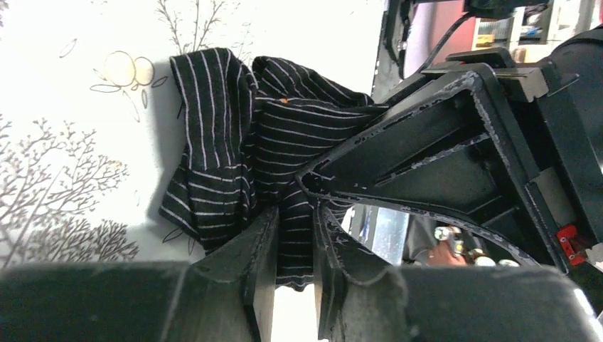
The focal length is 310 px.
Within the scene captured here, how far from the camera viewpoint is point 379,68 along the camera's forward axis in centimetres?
34.6

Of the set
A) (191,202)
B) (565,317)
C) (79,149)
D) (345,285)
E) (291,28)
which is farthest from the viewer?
(291,28)

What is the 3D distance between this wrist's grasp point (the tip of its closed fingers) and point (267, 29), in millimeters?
92

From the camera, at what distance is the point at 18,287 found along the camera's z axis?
3.2cm

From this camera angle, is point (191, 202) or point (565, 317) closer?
point (565, 317)

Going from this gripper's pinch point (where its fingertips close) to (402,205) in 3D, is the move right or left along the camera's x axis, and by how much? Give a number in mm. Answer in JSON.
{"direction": "right", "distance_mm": 46}

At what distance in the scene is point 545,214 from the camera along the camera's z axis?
12.3 cm

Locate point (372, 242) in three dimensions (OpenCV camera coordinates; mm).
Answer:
(99, 97, 435)

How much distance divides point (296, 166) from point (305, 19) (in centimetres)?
10.3

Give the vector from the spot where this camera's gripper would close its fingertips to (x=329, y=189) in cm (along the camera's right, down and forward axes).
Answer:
(1.4, -1.2, -1.2)

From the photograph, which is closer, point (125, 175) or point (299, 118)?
point (125, 175)

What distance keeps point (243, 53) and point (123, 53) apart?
2.29 inches

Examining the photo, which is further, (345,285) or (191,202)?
(191,202)

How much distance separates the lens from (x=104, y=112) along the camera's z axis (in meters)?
0.09

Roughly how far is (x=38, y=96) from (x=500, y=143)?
144 millimetres

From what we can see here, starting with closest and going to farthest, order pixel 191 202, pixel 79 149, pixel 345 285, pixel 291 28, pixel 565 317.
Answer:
pixel 565 317, pixel 345 285, pixel 79 149, pixel 191 202, pixel 291 28

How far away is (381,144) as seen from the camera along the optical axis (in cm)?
12.9

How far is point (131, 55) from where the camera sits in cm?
9.3

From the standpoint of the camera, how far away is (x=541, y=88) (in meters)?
0.10

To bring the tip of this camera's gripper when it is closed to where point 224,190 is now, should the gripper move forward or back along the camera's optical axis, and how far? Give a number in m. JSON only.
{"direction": "back", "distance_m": 0.027}

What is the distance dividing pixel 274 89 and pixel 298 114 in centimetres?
2.4

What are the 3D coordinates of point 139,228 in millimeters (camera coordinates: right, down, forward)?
(-56, 19, 105)

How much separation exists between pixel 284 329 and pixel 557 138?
0.20 meters

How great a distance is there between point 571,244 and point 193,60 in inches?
6.56

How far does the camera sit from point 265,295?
9.9cm

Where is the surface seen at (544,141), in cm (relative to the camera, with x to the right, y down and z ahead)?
(9.0, -1.2, 11.3)

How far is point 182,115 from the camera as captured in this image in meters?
0.11
